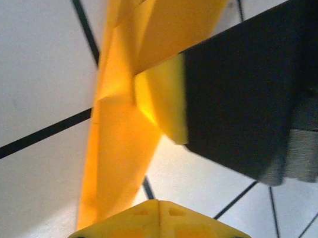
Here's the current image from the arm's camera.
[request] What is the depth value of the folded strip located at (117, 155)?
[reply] 4.4 inches
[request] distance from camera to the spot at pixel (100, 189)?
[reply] 4.2 inches
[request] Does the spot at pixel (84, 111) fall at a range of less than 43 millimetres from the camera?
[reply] No
